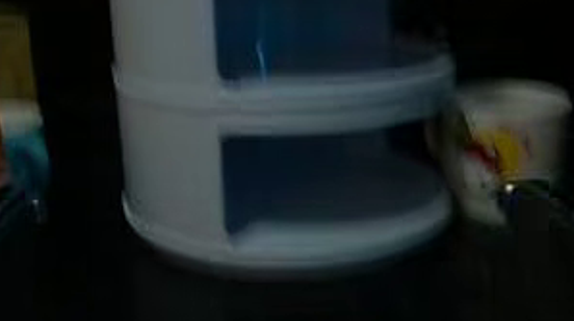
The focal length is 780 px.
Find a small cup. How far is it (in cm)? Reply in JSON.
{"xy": [499, 135], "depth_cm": 51.7}
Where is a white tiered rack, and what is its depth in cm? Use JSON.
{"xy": [220, 35], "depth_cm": 46.3}
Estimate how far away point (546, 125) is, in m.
0.51
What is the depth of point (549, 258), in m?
0.10
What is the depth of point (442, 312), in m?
0.43
